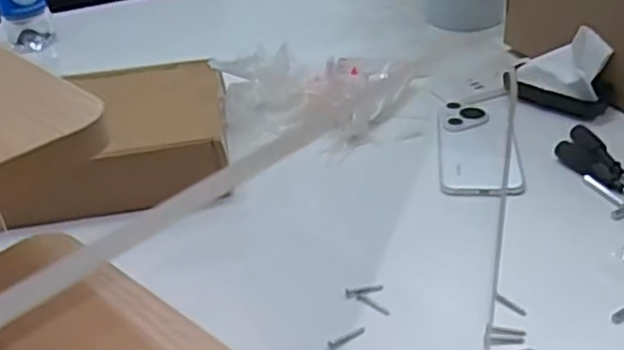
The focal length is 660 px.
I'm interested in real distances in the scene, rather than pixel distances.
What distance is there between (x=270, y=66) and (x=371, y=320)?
0.374 meters

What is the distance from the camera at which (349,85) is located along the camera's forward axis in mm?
698

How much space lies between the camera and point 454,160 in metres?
0.609

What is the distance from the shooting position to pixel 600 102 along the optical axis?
0.680m

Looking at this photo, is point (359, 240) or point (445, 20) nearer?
point (359, 240)

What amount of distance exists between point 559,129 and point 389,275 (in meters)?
0.271

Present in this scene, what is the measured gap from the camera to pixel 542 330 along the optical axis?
1.438 ft

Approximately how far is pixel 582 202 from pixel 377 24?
515 millimetres

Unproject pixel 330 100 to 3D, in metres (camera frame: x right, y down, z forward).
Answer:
(0.020, -0.080, 0.702)

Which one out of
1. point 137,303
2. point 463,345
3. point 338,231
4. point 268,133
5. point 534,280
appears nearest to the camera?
point 137,303

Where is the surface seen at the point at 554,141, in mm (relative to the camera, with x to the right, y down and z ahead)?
(231, -32, 625)

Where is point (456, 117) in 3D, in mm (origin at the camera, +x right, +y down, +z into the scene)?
(146, -58, 662)

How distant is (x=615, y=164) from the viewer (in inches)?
23.34

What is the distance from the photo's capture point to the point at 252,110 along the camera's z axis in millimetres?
692

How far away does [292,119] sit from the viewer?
69.2 centimetres

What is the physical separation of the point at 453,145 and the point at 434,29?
14.84 inches

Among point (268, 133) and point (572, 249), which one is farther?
point (268, 133)

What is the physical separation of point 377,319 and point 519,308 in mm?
100

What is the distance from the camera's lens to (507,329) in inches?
17.28

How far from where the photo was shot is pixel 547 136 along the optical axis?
633 millimetres

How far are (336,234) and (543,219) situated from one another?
6.66 inches

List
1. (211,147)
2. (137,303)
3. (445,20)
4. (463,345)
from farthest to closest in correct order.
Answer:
(445,20)
(211,147)
(463,345)
(137,303)

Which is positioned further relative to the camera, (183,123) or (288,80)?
(288,80)
